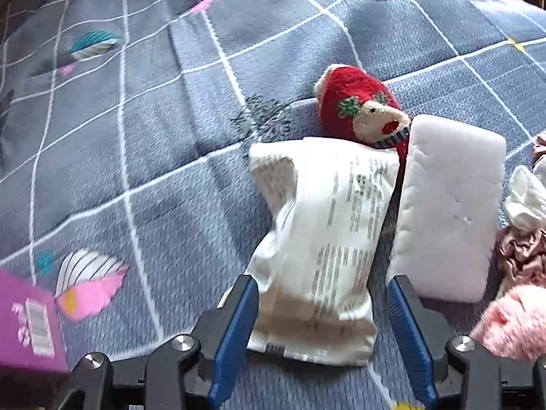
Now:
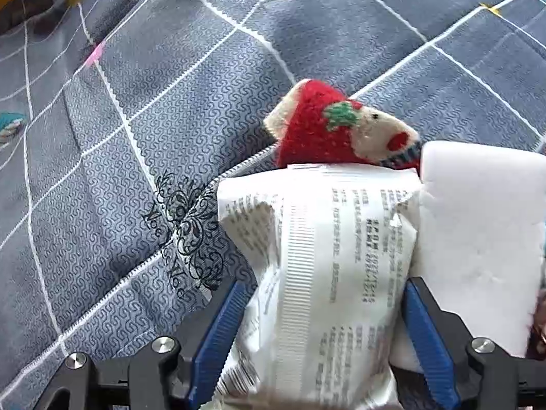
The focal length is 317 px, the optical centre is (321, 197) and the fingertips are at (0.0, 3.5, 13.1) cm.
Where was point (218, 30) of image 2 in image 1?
[308, 10]
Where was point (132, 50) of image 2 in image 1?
[236, 9]
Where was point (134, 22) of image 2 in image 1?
out of view
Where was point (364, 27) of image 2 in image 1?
[414, 35]
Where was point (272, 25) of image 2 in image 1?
[350, 16]
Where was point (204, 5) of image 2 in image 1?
out of view
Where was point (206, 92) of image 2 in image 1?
[295, 49]
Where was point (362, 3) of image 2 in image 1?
[417, 18]
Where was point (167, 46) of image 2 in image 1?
[266, 12]
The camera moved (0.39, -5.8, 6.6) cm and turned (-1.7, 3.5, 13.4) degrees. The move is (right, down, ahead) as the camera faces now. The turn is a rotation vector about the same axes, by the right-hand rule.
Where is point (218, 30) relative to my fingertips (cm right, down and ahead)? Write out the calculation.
Match in image 1: (308, 10)
Lens distortion: too large to triangulate
Estimated depth ~ 19.8 cm
Right of the camera ~ -7.5 cm
Down from the camera ~ -12.1 cm
From the fingertips = (right, down, depth) - fingertips = (-7.5, -12.1, 19.8) - (0.0, 3.5, 13.1) = (-7.5, -15.6, 6.7) cm
Between the fingers? no
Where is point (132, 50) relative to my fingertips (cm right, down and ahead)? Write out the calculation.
Match in image 1: (236, 9)
Lens distortion: too large to triangulate
Estimated depth ~ 20.7 cm
Right of the camera ~ -15.6 cm
Down from the camera ~ -12.1 cm
From the fingertips = (right, down, depth) - fingertips = (-15.6, -12.1, 20.7) - (0.0, 3.5, 13.1) = (-15.6, -15.6, 7.6) cm
Between the fingers? no
